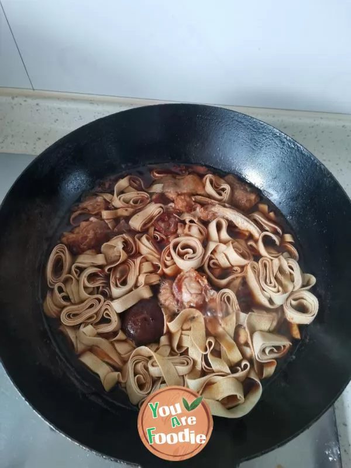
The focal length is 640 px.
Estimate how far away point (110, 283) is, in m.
0.629
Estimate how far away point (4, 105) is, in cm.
75.2
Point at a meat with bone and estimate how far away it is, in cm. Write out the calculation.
Pixel: (87, 236)
Edges: (65, 244), (109, 227)
Span in pixels = √((109 − 65)² + (244 − 227)²) = 47 px
Actual span ≈ 4.8 cm
Distance = focal length × actual span / span in pixels = 640 × 4.8 / 47 = 65.4 cm
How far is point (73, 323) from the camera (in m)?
0.610
